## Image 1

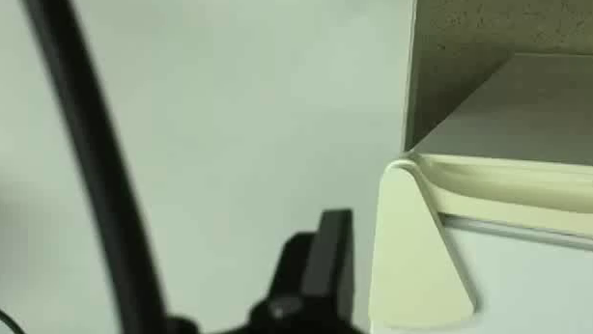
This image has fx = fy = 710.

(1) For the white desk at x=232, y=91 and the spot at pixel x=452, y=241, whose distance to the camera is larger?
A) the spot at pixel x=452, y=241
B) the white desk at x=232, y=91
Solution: B
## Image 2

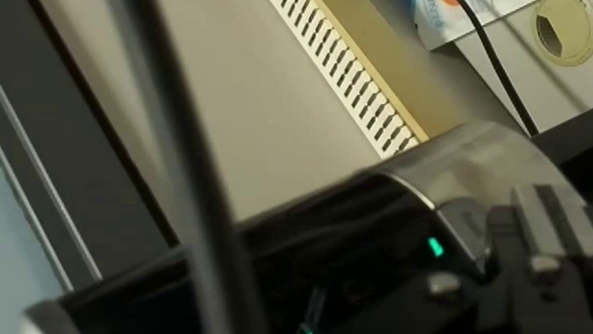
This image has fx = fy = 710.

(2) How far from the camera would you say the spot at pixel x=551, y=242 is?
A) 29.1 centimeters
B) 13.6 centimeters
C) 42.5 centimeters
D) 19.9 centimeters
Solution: B
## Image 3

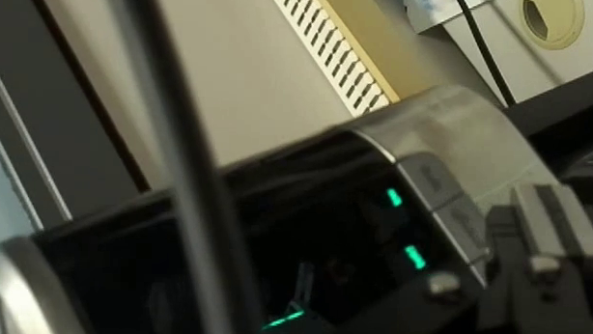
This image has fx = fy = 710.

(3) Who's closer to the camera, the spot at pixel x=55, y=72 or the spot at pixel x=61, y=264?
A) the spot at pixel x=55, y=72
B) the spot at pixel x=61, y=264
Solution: B
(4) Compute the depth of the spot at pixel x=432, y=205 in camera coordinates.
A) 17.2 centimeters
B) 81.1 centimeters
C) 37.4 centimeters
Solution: A
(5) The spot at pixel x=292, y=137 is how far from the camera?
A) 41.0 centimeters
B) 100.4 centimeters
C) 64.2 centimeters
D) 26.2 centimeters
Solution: C
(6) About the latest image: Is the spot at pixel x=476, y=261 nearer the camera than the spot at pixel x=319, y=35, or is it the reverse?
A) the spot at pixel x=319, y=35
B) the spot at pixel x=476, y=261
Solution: B
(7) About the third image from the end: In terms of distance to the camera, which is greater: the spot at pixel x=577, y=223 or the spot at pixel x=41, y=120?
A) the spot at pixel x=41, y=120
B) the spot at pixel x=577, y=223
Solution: A
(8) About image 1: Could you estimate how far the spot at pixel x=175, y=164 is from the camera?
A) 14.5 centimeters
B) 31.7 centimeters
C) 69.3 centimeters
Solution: C
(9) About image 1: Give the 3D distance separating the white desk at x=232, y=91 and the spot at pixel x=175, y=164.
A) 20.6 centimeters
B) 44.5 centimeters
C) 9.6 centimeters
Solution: C
